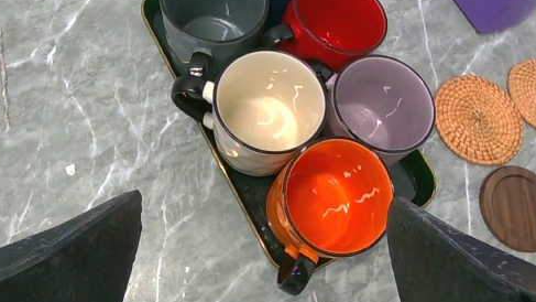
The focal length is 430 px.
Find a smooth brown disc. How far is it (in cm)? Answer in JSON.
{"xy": [520, 208], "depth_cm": 43.9}
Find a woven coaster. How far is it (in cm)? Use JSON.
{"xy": [478, 122], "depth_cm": 46.7}
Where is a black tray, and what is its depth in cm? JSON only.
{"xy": [412, 173], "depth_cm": 42.9}
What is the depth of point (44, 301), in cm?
9.0
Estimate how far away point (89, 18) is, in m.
0.431
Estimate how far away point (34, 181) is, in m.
0.368
